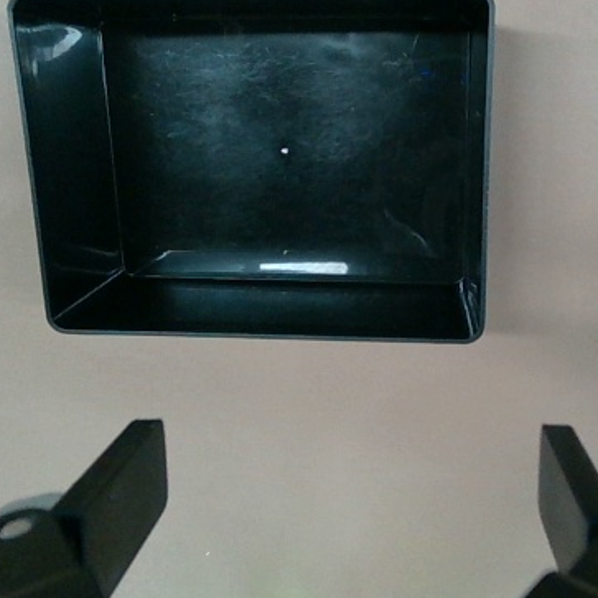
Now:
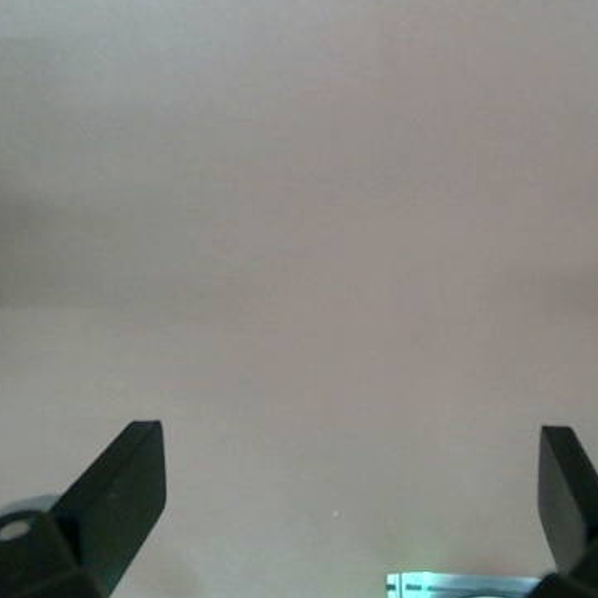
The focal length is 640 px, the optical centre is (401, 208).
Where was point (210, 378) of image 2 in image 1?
[101, 398]
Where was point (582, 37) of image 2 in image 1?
[529, 127]
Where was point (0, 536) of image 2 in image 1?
on the gripper
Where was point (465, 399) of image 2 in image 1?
[359, 460]
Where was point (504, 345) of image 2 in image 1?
[407, 412]
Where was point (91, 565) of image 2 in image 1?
on the gripper
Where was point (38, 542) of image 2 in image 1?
on the gripper
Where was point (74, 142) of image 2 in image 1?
[1, 135]
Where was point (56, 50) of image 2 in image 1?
[0, 38]
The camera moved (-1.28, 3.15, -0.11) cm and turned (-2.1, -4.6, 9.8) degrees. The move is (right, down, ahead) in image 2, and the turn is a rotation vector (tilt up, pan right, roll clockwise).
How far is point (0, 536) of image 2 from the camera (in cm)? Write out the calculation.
Same point in image 1: it moves with the camera, so can't triangulate
Estimated depth: about 10.3 cm
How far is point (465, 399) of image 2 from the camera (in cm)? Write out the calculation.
Same point in image 1: (359, 460)
Lens distortion: small
Corrected for the turn = (359, 460) rotated by (2.1, 4.6, -9.8) degrees = (451, 433)
Shift in y = 433 - 399 = 34 px
Pixels from centre = 433 - 208 = 225 px
Depth = (focal length * move down - pixels from centre * move ahead) / shift = (640 * 3.15 - 225 * (-0.11)) / 34 = (2016 - (-24.75)) / 34 = 2040.75 / 34 = 60.0 cm
